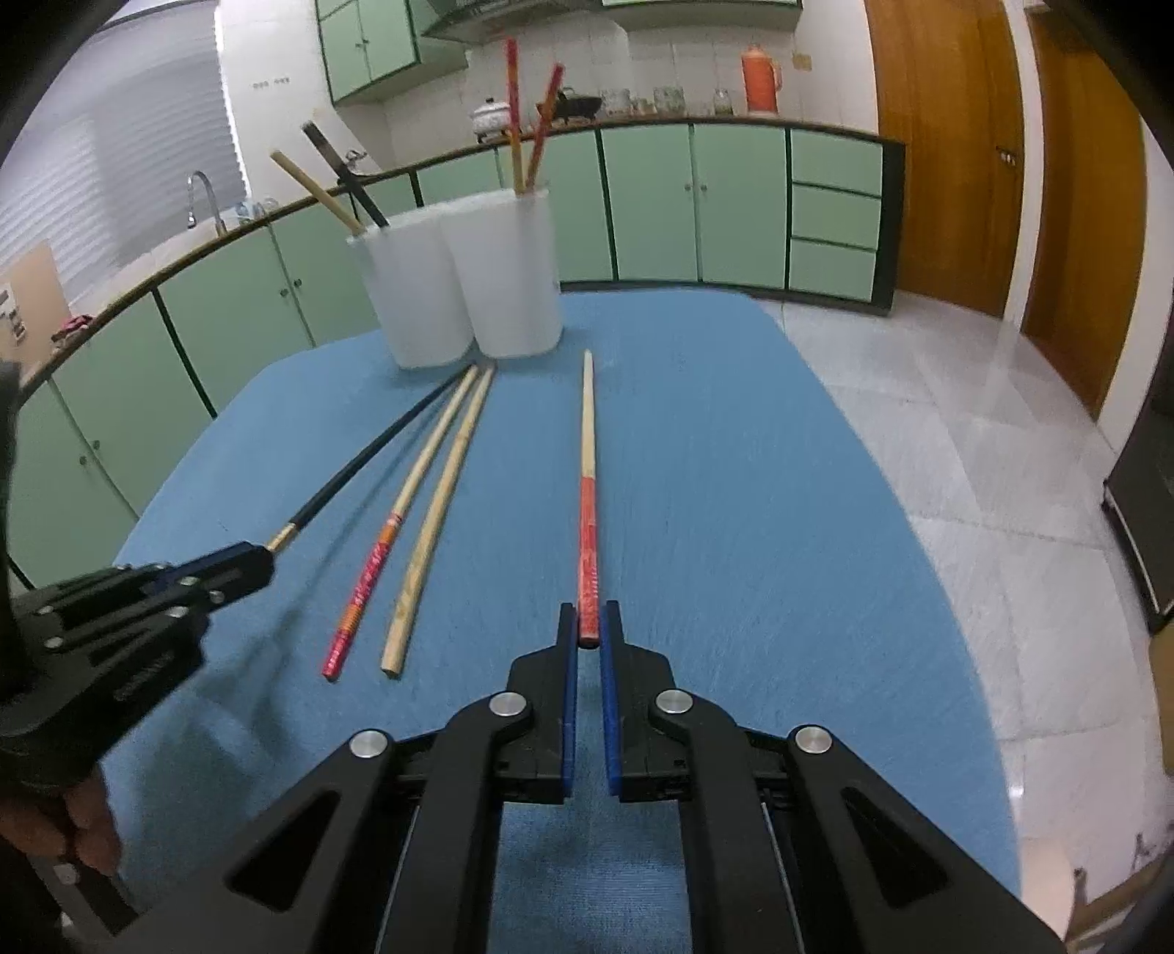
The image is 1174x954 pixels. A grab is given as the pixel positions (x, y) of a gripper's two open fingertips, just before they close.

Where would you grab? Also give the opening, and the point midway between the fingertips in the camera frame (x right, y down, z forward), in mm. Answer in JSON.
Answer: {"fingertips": [[371, 434], [426, 443]], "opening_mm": 52, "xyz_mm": [-119, -39, 262]}

